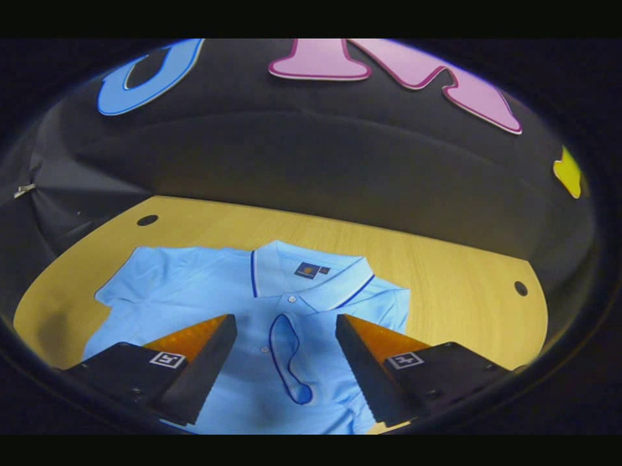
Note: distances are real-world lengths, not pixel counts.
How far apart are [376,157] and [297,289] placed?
0.256 m

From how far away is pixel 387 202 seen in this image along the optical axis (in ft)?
1.122

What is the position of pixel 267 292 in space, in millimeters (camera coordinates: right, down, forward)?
(-55, 89, 242)

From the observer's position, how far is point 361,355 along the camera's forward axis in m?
0.086

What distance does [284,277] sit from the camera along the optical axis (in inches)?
10.75

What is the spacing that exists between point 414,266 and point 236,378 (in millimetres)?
357

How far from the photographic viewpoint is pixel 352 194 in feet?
1.154

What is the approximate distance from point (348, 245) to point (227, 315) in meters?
0.278

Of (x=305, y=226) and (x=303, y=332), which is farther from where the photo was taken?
(x=305, y=226)

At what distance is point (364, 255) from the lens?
34.8cm

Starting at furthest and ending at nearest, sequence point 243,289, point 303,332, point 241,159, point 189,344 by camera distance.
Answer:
point 241,159 → point 243,289 → point 303,332 → point 189,344

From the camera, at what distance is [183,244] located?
1.061ft

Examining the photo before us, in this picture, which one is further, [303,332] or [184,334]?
[303,332]

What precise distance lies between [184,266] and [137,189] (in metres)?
0.471

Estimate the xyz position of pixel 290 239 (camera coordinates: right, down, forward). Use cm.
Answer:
(-3.8, 1.3, 36.4)

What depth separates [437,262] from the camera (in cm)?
35.1

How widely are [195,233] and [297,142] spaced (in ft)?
0.922

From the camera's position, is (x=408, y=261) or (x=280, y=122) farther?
(x=408, y=261)

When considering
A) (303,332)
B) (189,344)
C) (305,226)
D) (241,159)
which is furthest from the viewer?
(305,226)

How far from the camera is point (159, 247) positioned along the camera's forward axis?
0.919ft

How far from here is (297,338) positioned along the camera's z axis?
0.189 meters

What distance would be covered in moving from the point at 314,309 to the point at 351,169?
0.811 feet

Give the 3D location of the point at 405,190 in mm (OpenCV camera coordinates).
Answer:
(169, -87, 308)
